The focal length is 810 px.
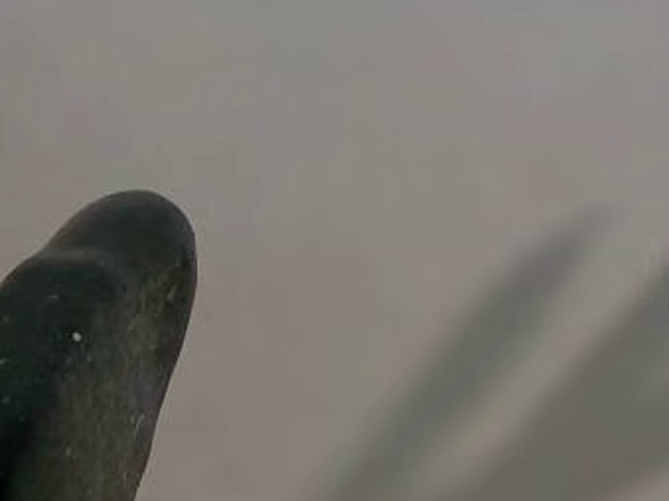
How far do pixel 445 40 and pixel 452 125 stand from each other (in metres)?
0.029

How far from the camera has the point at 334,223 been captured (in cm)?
26.5

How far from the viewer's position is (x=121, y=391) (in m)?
0.080

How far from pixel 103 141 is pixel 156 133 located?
1.8 cm

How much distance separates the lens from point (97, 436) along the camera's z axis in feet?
0.246

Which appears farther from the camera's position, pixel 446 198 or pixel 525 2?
pixel 446 198

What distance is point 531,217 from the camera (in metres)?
0.254

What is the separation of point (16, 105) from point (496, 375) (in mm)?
195

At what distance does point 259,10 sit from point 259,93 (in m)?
0.027

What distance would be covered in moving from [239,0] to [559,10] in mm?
85

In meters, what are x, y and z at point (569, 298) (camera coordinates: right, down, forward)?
(0.082, 0.017, 0.277)

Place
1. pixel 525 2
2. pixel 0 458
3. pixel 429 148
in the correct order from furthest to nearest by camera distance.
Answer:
pixel 429 148 → pixel 525 2 → pixel 0 458

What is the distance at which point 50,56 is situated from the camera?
0.757 feet

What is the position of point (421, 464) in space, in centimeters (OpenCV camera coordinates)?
(3.9, 9.4, 36.0)

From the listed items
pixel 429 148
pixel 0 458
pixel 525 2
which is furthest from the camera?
pixel 429 148

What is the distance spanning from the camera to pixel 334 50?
8.58 inches

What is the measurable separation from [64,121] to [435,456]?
0.210m

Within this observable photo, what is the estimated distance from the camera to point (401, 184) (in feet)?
0.820

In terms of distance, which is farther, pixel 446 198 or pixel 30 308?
pixel 446 198

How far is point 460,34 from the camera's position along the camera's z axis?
0.688ft

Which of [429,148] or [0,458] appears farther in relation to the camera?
[429,148]

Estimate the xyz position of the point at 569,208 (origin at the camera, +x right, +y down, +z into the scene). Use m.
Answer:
(0.075, -0.013, 0.249)

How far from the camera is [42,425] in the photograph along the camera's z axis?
0.210ft
